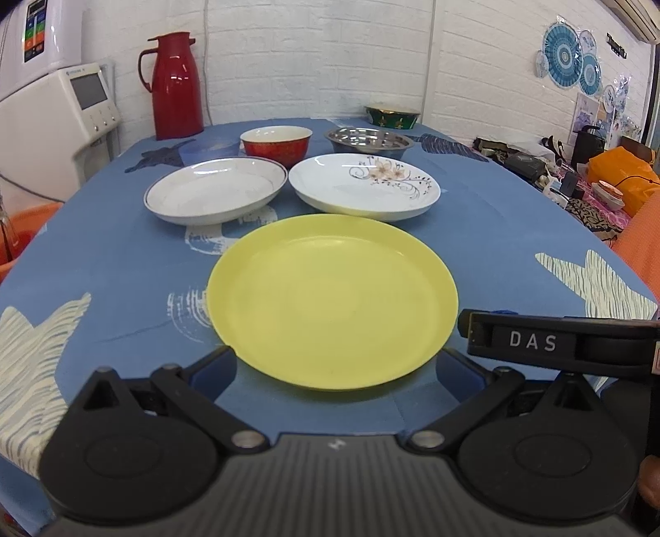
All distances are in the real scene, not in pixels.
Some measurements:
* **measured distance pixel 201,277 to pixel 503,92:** 1.185m
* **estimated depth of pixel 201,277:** 0.243m
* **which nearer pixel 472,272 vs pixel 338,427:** Pixel 338,427
